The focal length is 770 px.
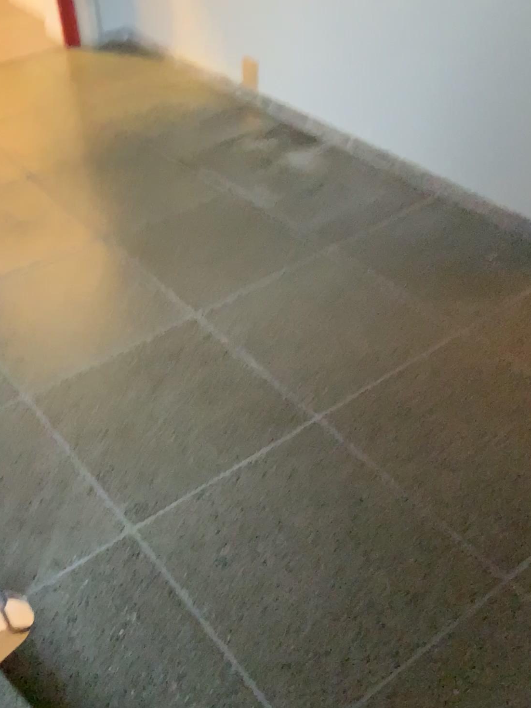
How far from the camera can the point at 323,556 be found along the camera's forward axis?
2027 millimetres

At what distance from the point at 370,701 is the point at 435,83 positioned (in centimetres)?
242

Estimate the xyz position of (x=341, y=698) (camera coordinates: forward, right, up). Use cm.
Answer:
(174, 17, -77)

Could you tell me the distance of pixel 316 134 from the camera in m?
3.86

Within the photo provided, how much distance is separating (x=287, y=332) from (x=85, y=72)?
282 cm

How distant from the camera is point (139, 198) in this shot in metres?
3.48

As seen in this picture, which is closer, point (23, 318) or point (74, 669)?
point (74, 669)

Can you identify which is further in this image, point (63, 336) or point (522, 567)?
point (63, 336)

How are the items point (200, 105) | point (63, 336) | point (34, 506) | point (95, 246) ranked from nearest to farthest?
point (34, 506)
point (63, 336)
point (95, 246)
point (200, 105)

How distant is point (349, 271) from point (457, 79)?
2.90 ft

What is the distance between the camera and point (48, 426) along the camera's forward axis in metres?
2.41

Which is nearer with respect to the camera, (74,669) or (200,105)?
(74,669)

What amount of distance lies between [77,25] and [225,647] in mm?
4240

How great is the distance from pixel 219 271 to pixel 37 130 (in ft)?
5.60

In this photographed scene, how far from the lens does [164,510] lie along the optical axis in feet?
7.08

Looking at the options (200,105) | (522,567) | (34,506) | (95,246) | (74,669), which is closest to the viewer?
(74,669)

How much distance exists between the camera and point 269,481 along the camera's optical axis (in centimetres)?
223

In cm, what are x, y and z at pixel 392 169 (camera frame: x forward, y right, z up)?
(354, 58, 84)

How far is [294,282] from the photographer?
9.72ft

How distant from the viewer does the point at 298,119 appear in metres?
3.95

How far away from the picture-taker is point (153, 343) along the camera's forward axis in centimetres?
271

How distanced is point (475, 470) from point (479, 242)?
1.21 m

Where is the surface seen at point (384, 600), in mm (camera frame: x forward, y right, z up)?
(1923, 297, -613)
